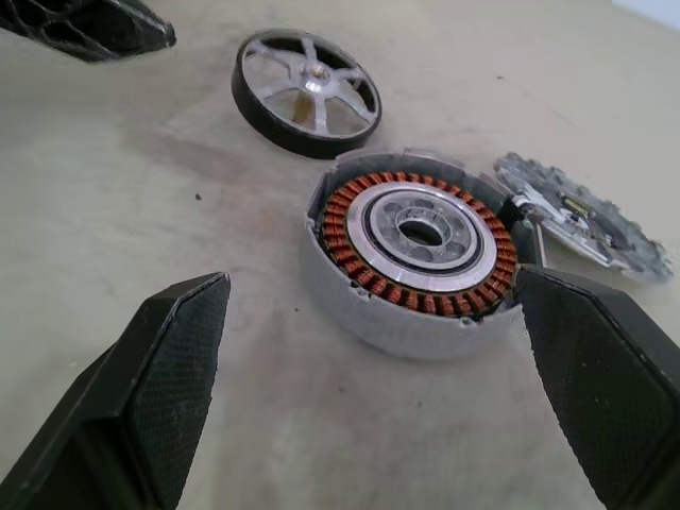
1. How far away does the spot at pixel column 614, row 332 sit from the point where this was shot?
6.6 centimeters
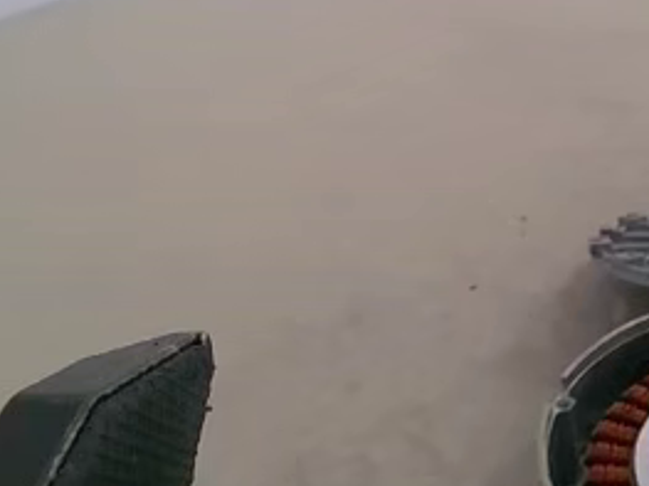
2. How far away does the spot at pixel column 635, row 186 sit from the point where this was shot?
33.1 centimeters
